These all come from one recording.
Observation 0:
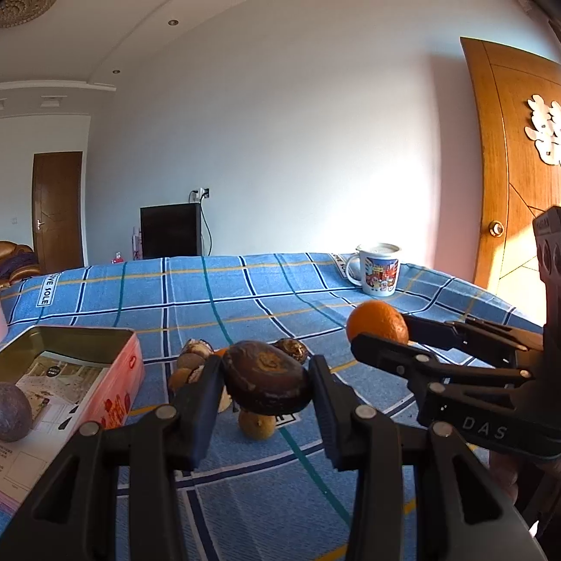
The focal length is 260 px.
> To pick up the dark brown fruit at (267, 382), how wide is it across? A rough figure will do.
about 0.03 m
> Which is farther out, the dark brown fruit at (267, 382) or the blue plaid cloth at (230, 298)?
the blue plaid cloth
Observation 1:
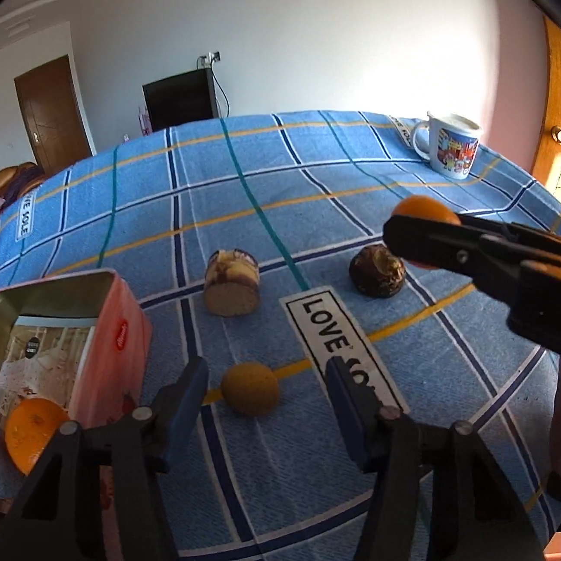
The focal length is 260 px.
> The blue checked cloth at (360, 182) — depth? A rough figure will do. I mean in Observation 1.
about 0.28 m
